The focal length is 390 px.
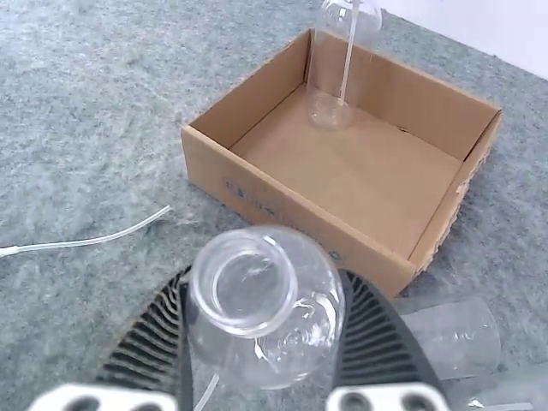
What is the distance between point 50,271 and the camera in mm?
235

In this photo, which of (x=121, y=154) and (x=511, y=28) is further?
(x=511, y=28)

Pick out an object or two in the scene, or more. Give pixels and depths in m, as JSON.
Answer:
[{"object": "capped bottle", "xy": [342, 50], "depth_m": 0.262}, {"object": "cardboard box", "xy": [257, 193], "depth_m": 0.226}, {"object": "open bottle", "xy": [257, 324], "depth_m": 0.103}]

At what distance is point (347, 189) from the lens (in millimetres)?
278

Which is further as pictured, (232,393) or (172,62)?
(172,62)

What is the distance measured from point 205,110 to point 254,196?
67 millimetres

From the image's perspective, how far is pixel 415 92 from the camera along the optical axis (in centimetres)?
28.9

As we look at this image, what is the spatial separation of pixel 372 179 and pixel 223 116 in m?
0.116

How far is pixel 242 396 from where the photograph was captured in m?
0.202

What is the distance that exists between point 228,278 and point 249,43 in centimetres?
31.0

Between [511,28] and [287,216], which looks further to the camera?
[511,28]

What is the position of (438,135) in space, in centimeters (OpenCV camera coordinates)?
(12.9, -5.3, 29.8)

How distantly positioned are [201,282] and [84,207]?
7.30 inches

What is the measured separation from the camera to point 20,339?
214 millimetres

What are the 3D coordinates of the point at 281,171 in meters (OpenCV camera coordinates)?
(0.008, -0.025, 0.286)

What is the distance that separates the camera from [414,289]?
0.235 m

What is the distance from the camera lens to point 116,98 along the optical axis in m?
0.320

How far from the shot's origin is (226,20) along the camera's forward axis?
1.271 feet
